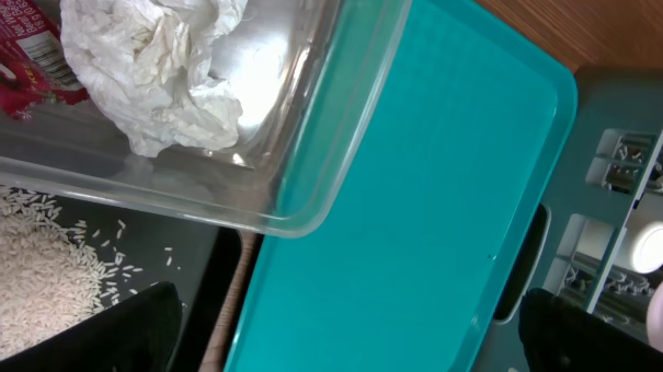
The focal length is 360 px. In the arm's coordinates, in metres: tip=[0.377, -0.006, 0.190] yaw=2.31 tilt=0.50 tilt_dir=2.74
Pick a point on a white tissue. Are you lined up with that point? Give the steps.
White tissue: at (143, 23)
Where the gripper would land: (234, 160)
Gap right in the picture ≈ -0.047 m
Gap up in the picture ≈ 0.085 m
Picture right, in the arm's axes = (cos(yaw), sin(yaw)) = (cos(2.31), sin(2.31)) = (-0.674, 0.739)
Picture up, in the arm's axes = (-sin(yaw), cos(yaw)) = (-0.739, -0.674)
Move = gap right × picture right + gap up × picture up = -0.047 × (-0.674, 0.739) + 0.085 × (-0.739, -0.674) = (-0.031, -0.092) m
New position = tip + move = (0.377, -0.006) + (-0.031, -0.092) = (0.346, -0.098) m
Length of the move = √((-0.031)² + (-0.092)²) = 0.097 m
Lined up (within 0.02 m)? 0.097 ≥ 0.02, so no
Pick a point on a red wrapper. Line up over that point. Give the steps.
Red wrapper: at (37, 77)
Where the gripper would land: (234, 160)
Gap right in the picture ≈ -0.097 m
Gap up in the picture ≈ 0.059 m
Picture right, in the arm's axes = (cos(yaw), sin(yaw)) = (cos(2.31), sin(2.31)) = (-0.674, 0.739)
Picture up, in the arm's axes = (-sin(yaw), cos(yaw)) = (-0.739, -0.674)
Move = gap right × picture right + gap up × picture up = -0.097 × (-0.674, 0.739) + 0.059 × (-0.739, -0.674) = (0.022, -0.111) m
New position = tip + move = (0.377, -0.006) + (0.022, -0.111) = (0.399, -0.117) m
Length of the move = √(0.022² + (-0.111)²) = 0.113 m
Lined up before the move (within 0.02 m)? 0.113 ≥ 0.02, so no
